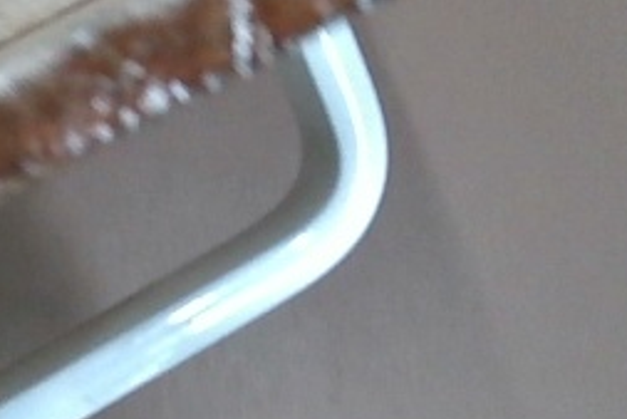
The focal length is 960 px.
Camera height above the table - 257 millimeters
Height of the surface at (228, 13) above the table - 161 millimeters
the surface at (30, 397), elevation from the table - 135 millimeters
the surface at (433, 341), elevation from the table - 0 millimeters
